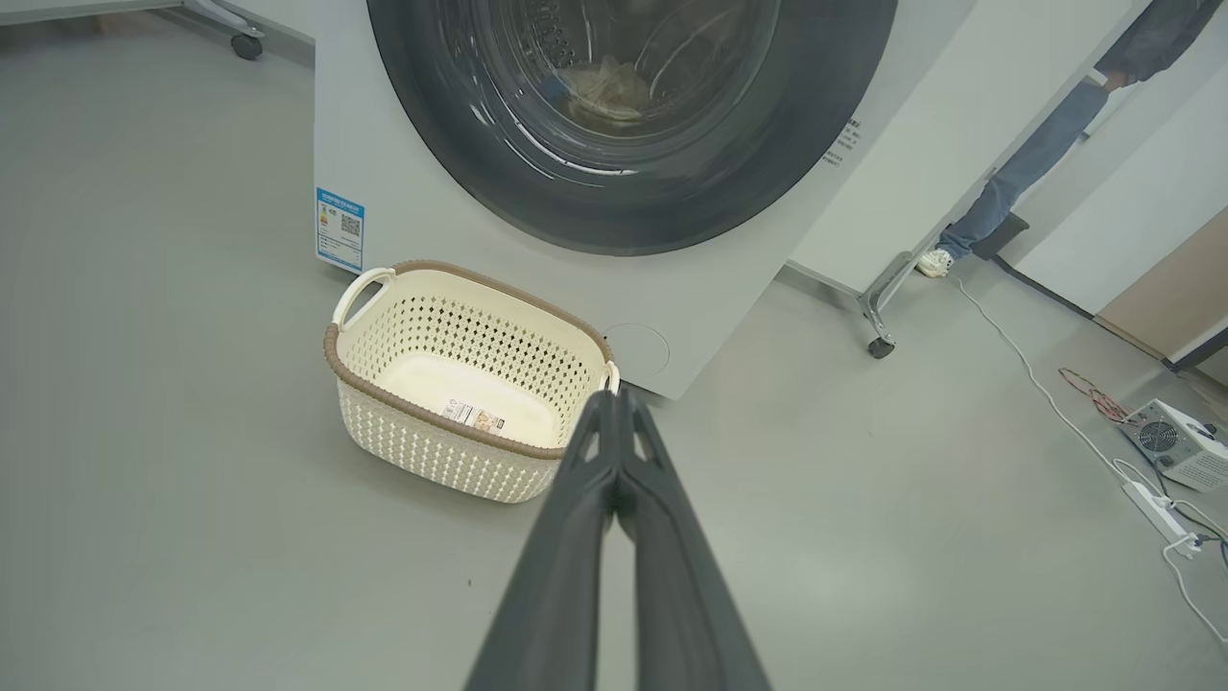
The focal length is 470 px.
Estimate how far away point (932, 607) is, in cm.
69.4
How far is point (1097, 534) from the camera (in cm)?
105.1
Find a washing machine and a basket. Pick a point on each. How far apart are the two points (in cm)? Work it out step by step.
Washing machine: at (590, 147), depth ≈ 54.9 cm
Basket: at (471, 368), depth ≈ 66.1 cm
Gap across the image ≈ 31.9 cm
Depth gap = 66.1 - 54.9 = 11.2 cm
Distance = sqrt(gap across the image^2 + depth gap^2) = sqrt(31.9^2 + 11.2^2) = 33.8 cm
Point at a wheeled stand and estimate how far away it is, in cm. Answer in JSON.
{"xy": [245, 41], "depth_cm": 109.5}
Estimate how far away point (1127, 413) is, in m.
1.950
